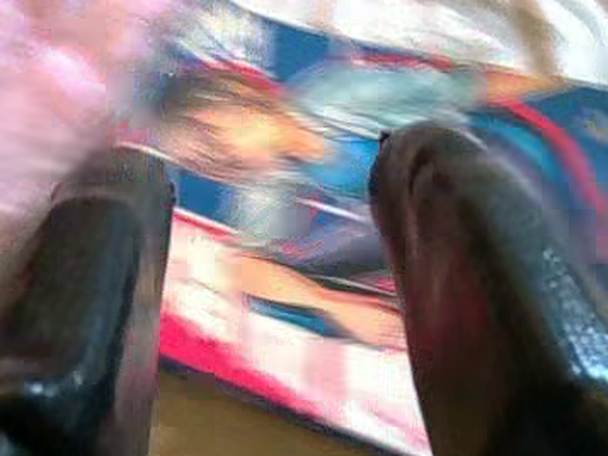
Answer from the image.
(1) In this picture, how far from the camera is the spot at column 385, row 96? No need to be exact. Write numbers in words.
Solution: twenty-seven centimetres
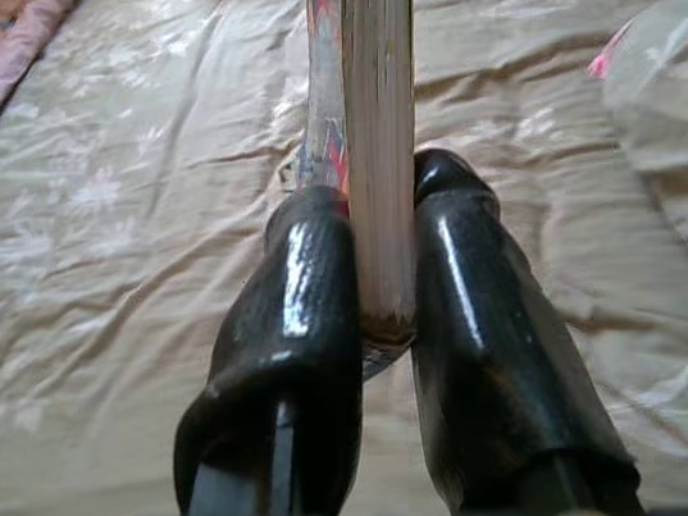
(2) In this picture, how far from the camera is the spot at column 675, row 85? No need to be exact. Write numbers in words.
Solution: forty-two centimetres
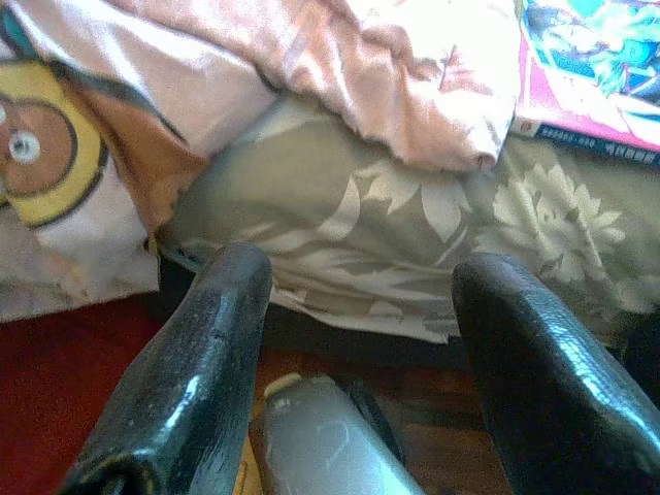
(3) In this picture, how far from the camera is the spot at column 272, row 37? No need to be exact. Write numbers in words.
Solution: twenty-seven centimetres
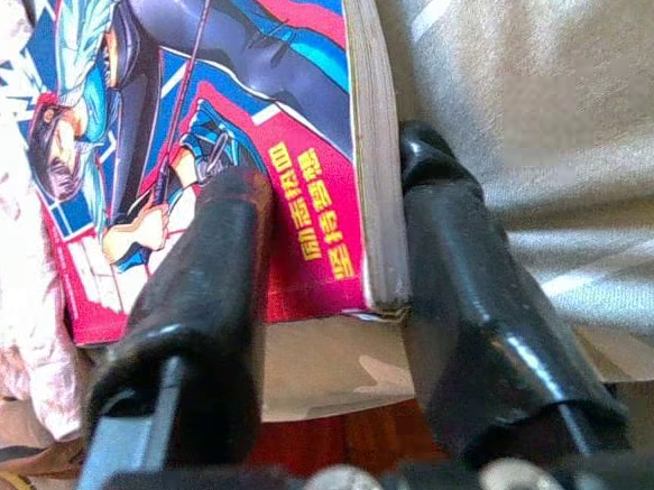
(4) In this picture, how far from the camera is the spot at column 616, row 243? No need to be exact. Write numbers in words.
Solution: eight centimetres
